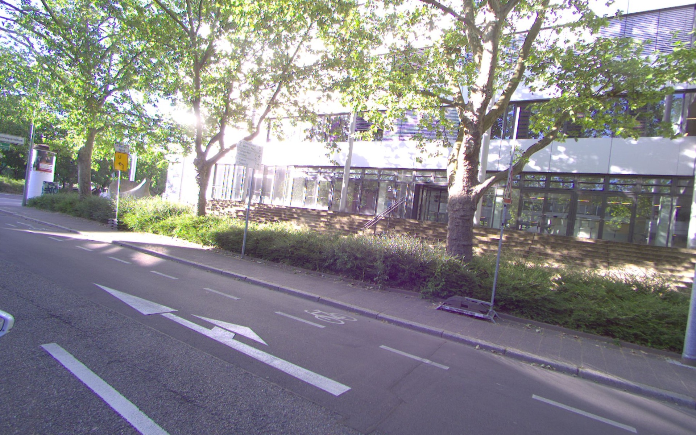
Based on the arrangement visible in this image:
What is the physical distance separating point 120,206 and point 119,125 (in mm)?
7050

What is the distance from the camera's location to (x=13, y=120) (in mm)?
37835

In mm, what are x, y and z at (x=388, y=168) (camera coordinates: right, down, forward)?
(2527, -3710, 23462)

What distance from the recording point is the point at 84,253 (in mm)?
9312

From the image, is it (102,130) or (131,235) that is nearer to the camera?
(131,235)

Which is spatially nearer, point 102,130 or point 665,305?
point 665,305

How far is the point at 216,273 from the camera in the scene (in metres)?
9.14

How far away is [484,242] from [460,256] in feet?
22.6

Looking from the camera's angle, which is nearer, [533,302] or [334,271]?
[533,302]

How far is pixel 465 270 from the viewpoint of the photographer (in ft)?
26.5

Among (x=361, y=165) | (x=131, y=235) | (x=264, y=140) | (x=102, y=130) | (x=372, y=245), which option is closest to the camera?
(x=372, y=245)

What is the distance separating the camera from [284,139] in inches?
633

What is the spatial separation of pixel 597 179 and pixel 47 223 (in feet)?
93.8

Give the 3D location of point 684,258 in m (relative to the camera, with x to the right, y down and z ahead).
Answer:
(11.29, 1.02, 12.07)

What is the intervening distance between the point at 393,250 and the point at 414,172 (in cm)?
1450

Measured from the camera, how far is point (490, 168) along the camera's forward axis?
20.0 m

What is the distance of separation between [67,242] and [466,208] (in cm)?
1152

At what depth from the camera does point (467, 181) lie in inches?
341

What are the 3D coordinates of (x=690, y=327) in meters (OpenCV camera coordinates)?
(5.50, 1.57, 5.78)

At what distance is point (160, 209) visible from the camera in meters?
15.2

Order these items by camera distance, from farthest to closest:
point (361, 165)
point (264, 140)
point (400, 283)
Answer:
point (264, 140) > point (361, 165) > point (400, 283)

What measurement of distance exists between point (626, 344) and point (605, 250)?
27.5 ft

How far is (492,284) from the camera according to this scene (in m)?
7.90
